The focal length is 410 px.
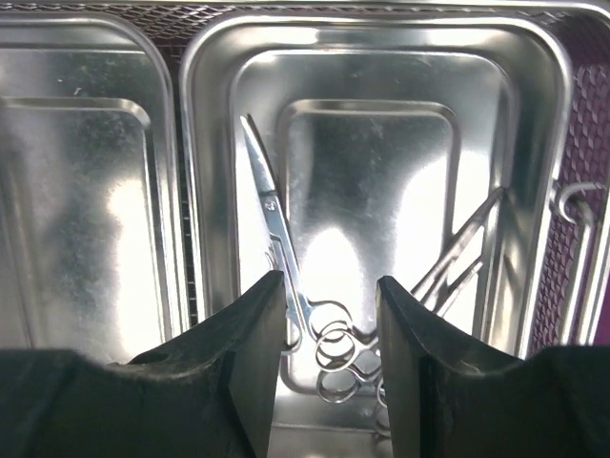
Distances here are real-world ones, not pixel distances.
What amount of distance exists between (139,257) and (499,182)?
0.674 feet

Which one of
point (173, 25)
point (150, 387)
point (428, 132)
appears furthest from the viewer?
point (428, 132)

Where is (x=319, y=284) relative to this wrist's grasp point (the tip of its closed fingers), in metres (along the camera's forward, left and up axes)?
(0.089, 0.000, -0.012)

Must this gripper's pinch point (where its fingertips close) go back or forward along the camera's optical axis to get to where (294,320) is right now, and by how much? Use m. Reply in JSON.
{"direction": "forward", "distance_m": 0.095}

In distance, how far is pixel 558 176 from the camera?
161mm

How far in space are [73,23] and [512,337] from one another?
245 millimetres

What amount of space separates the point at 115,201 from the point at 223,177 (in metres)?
0.07

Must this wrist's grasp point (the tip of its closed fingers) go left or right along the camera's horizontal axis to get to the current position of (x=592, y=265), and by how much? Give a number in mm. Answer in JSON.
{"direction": "right", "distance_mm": 106}

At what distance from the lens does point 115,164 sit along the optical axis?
0.23 m

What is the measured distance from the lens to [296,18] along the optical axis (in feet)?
0.53

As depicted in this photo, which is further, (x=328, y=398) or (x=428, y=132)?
(x=328, y=398)

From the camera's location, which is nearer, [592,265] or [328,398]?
[592,265]

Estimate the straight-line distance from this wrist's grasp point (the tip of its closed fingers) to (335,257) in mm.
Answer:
84

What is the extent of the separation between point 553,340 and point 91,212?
247mm

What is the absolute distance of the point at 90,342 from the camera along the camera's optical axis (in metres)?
0.27

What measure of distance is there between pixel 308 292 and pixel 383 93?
11.7 centimetres

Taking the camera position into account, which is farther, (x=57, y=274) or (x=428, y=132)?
(x=57, y=274)

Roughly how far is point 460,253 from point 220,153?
140 millimetres

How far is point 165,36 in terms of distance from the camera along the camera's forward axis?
171 mm

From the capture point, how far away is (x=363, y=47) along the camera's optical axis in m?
0.20

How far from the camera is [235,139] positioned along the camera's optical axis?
0.22 metres

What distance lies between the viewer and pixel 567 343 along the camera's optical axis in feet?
0.54

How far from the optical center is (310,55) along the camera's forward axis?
0.21 meters

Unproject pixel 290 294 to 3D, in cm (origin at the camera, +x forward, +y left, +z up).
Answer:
(23.9, 0.8, -3.8)

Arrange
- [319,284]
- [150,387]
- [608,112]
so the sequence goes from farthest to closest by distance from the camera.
[319,284] → [608,112] → [150,387]

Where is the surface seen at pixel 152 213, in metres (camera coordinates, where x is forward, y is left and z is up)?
(0.238, 0.085, 0.009)

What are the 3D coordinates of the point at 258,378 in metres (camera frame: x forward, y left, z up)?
(0.097, 0.011, -0.035)
